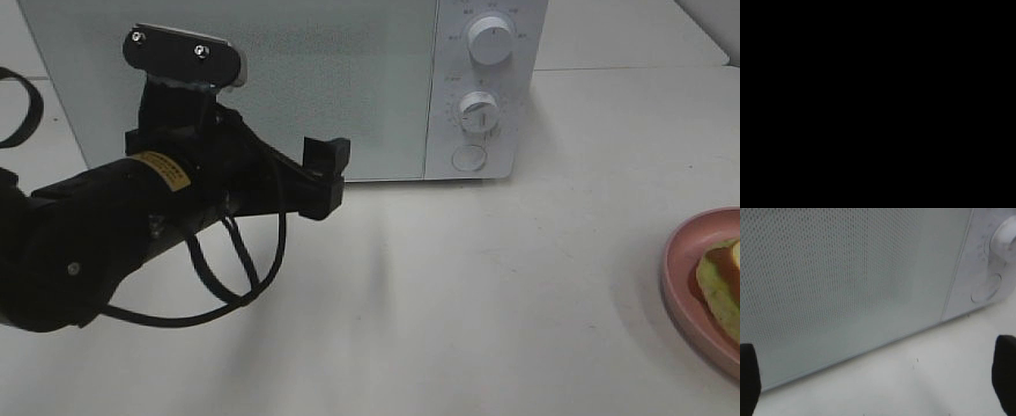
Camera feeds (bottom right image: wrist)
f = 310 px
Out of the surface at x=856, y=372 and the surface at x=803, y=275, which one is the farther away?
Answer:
The surface at x=856, y=372.
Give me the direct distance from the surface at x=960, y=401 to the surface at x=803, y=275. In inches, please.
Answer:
6.6 inches.
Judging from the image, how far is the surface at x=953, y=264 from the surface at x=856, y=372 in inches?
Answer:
5.0 inches.
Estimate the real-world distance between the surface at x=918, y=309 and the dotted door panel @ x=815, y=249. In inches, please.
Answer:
4.9 inches.
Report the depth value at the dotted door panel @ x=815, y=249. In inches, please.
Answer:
7.5 inches.
